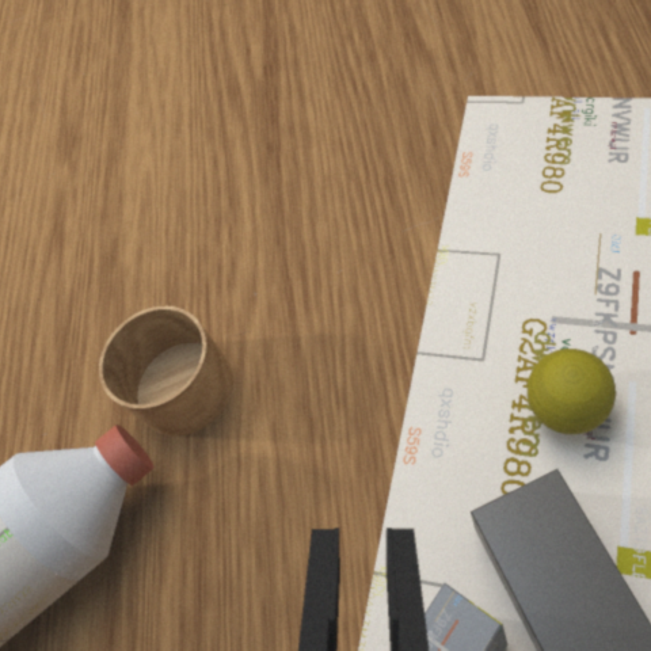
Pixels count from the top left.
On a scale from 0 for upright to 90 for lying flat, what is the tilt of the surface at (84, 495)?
Roughly 38°
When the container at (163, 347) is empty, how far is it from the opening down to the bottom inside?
Roughly 4.0 cm
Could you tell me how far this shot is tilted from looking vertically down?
Roughly 32°
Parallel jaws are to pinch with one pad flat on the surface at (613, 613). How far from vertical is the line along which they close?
Roughly 0°
